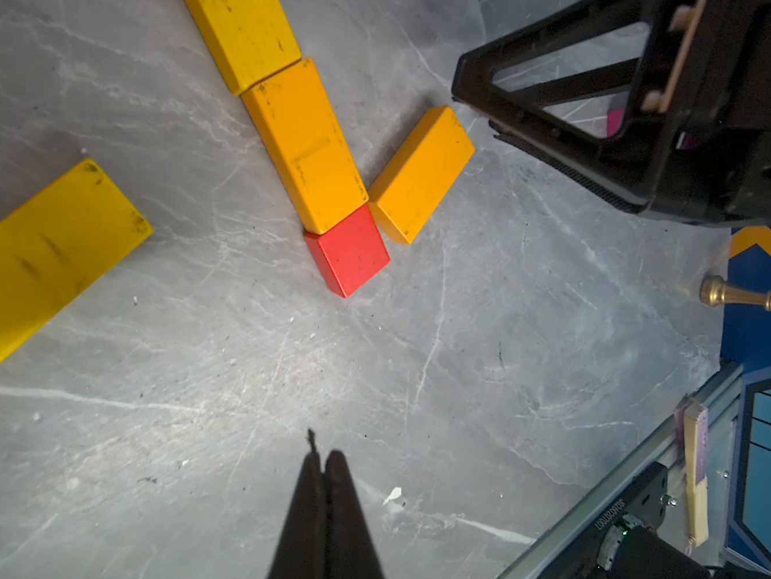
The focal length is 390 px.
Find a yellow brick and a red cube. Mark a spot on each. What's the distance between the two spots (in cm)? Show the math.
Yellow brick: pixel (414, 182), depth ≈ 18.7 cm
Red cube: pixel (348, 250), depth ≈ 17.4 cm
Difference across the image ≈ 4.4 cm
Depth difference = 18.7 − 17.4 = 1.3 cm
Straight-line distance = √(difference across the image² + depth difference²) = √(4.4² + 1.3²) = 4.6 cm
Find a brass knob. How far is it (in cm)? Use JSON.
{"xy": [718, 291], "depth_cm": 39.4}
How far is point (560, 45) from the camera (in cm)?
14.5
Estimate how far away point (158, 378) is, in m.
0.156
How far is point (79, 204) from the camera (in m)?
0.122
